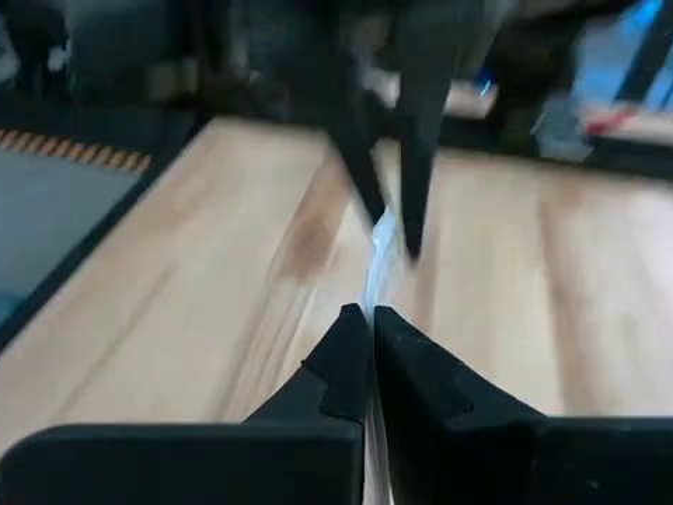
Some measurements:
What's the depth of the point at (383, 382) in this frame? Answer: 87 millimeters
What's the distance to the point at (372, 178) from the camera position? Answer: 150 millimeters
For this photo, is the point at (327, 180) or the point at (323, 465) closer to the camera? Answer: The point at (323, 465)
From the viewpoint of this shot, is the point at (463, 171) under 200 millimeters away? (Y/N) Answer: N
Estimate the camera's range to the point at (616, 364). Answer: 328 millimeters
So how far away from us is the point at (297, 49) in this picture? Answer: 135 millimeters
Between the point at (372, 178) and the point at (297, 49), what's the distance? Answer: 46 millimeters
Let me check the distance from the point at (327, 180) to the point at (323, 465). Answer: 463 millimeters
